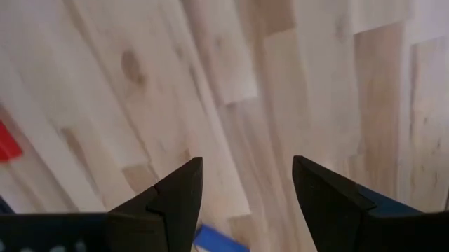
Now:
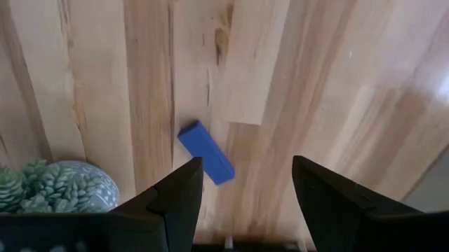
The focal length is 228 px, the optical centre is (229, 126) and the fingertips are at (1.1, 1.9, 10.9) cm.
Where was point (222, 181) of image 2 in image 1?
out of view
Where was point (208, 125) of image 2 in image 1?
[213, 225]
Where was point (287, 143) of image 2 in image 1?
[281, 220]
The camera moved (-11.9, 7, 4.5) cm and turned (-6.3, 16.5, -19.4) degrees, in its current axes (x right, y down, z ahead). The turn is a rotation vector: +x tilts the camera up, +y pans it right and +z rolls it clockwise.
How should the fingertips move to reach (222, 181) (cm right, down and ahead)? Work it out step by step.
In image 1: out of view, so can't triangulate
Estimated depth ≈ 25.8 cm
Right of the camera = (x − centre x) × depth ÷ focal length = (222 − 229) × 25.8 ÷ 228 = -0.8 cm
Down from the camera = (y − centre y) × depth ÷ focal length = (181 − 126) × 25.8 ÷ 228 = 6.2 cm
From the fingertips = (right, down, depth) − fingertips = (-0.8, 6.2, 25.8) − (1.1, 1.9, 10.9) = (-1.9, 4.3, 14.9) cm
Between the fingers? no
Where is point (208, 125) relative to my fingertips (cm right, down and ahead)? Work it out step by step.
In image 1: (213, 225)
Lens distortion: small
With the camera's turn undone = (213, 225) rotated by (6.3, -16.5, 19.4) degrees = (117, 181)
Disparity in x = 117 − 208 = -91 px
Pixels from centre = 117 − 229 = -112 px
Depth = (focal length × move right − pixels from centre × move ahead) ÷ disparity = (228 × (-11.9) − (-112) × 4.5) ÷ (-91) = (-2713.2 − (-504)) ÷ (-91) = -2209.2 ÷ (-91) = 24.3 cm
Right of the camera = (x − centre x) × depth ÷ focal length = (208 − 229) × 24.3 ÷ 228 = -2.2 cm
Down from the camera = (y − centre y) × depth ÷ focal length = (125 − 126) × 24.3 ÷ 228 = -0.1 cm
From the fingertips = (right, down, depth) − fingertips = (-2.2, -0.1, 24.3) − (1.1, 1.9, 10.9) = (-3.3, -2.0, 13.4) cm
Between the fingers? no
